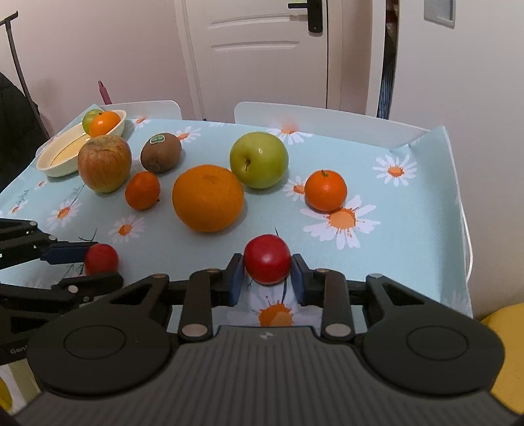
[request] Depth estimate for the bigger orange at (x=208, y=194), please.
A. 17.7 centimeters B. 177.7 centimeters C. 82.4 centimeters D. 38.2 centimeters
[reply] A. 17.7 centimeters
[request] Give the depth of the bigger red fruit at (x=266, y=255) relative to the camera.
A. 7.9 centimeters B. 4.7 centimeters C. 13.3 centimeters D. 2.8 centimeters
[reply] C. 13.3 centimeters
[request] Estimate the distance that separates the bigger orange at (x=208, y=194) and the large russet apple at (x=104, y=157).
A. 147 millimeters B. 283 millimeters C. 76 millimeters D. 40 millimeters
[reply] A. 147 millimeters
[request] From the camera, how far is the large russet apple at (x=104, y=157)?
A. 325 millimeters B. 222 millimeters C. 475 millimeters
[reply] B. 222 millimeters
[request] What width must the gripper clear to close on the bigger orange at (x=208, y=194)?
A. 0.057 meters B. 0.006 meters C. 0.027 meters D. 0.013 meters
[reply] A. 0.057 meters
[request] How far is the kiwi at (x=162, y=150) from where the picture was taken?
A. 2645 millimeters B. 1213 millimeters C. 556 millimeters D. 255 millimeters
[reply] D. 255 millimeters
